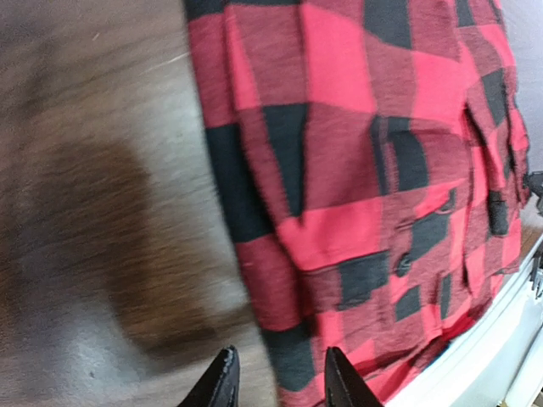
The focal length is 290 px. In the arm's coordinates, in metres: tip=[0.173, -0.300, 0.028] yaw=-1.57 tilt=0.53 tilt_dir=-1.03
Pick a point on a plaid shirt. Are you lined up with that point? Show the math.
Plaid shirt: at (366, 133)
Where the gripper would land: (258, 331)
Error right in the picture: about 0.042 m
Error up in the picture: about 0.081 m
Picture right, in the arm's axes = (cos(yaw), sin(yaw)) = (cos(-1.57), sin(-1.57)) = (0.001, -1.000)
Picture up, in the arm's axes = (-sin(yaw), cos(yaw)) = (1.000, 0.001)
Move = error right * picture right + error up * picture up = 0.042 * (0.001, -1.000) + 0.081 * (1.000, 0.001) = (0.081, -0.042) m
Goal = tip + move = (0.173, -0.300) + (0.081, -0.042) = (0.254, -0.342) m
Length of the move = sqrt(0.081^2 + (-0.042)^2) = 0.091 m
Lined up (within 0.02 m)? 0.091 >= 0.02, so no
